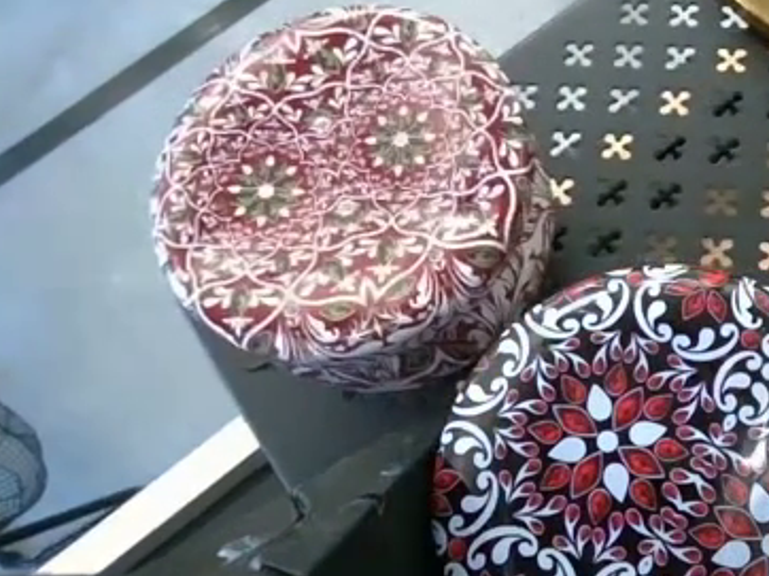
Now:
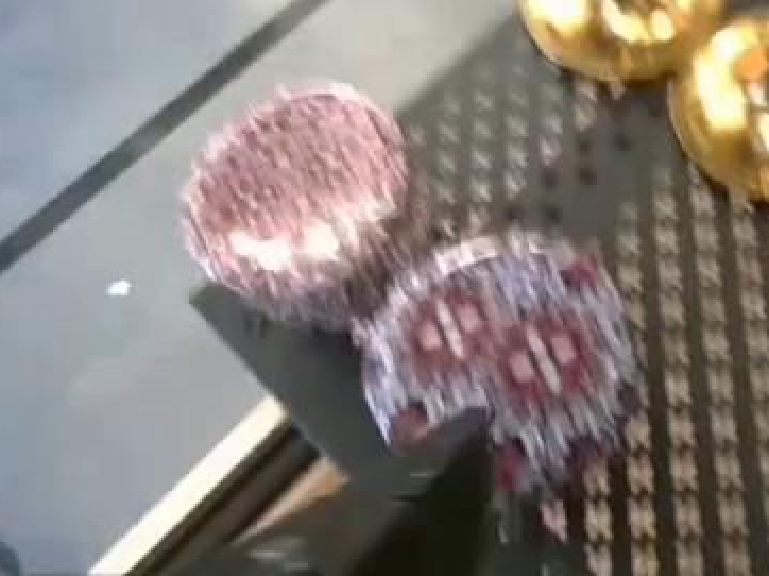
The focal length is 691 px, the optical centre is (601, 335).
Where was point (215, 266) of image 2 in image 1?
[193, 289]
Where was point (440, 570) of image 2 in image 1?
on the gripper
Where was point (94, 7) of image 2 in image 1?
out of view
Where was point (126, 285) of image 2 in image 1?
hidden
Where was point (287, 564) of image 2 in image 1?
on the gripper
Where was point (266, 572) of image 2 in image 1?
on the gripper
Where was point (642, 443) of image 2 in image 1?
out of view
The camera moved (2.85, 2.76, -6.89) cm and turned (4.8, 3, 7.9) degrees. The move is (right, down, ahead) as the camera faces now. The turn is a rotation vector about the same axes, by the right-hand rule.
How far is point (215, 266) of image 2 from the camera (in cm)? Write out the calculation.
In image 1: (193, 289)
Lens distortion: small
Corrected for the turn = (193, 289) rotated by (-4.8, -3, -7.9) degrees = (144, 407)
Shift in y = 407 - 266 = 141 px
Pixels from centre = 407 - 335 = 72 px
Depth = (focal length * move down - pixels from centre * move ahead) / shift = (691 * 2.76 - 72 * (-6.89)) / 141 = (1907.16 - (-496.08)) / 141 = 2403.24 / 141 = 17.0 cm
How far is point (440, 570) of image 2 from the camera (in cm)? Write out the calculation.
In image 1: it moves with the camera, so can't triangulate
Depth: about 8.2 cm
